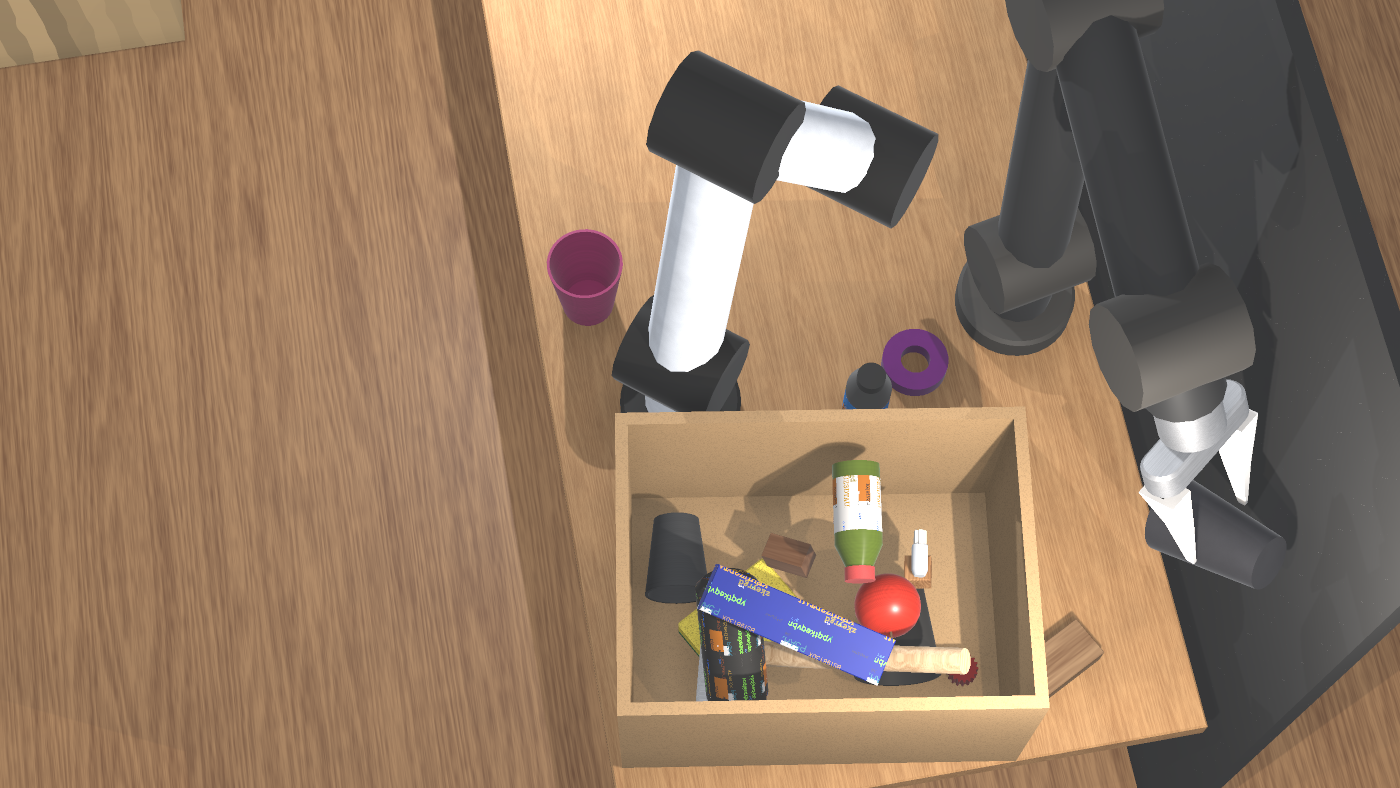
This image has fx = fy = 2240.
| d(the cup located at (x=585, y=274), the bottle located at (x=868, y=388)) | 0.35 m |
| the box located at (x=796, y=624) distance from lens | 2.11 m |
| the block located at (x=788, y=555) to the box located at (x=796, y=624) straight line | 0.18 m |
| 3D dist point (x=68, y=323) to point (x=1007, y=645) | 1.54 m |
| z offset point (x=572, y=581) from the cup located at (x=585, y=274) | 0.55 m |
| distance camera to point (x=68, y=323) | 3.14 m |
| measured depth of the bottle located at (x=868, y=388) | 2.31 m |
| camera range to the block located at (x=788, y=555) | 2.29 m |
